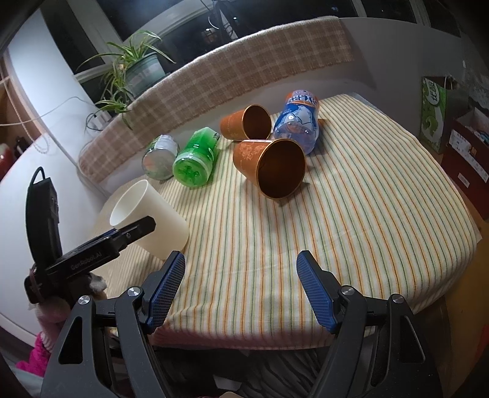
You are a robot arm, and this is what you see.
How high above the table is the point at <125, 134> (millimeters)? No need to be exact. 134 millimetres
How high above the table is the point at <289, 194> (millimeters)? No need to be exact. 0 millimetres
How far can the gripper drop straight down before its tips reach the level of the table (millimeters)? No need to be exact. 66 millimetres
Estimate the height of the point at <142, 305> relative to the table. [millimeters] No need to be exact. 121 millimetres
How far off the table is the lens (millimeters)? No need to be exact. 176 millimetres
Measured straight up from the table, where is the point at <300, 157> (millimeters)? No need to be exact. 29 millimetres
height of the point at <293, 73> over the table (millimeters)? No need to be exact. 69 millimetres
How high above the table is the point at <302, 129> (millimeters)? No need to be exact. 48 millimetres
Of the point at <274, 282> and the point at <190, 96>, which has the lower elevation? the point at <274, 282>
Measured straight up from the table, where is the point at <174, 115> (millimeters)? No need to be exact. 94 millimetres
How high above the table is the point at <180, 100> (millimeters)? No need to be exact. 122 millimetres
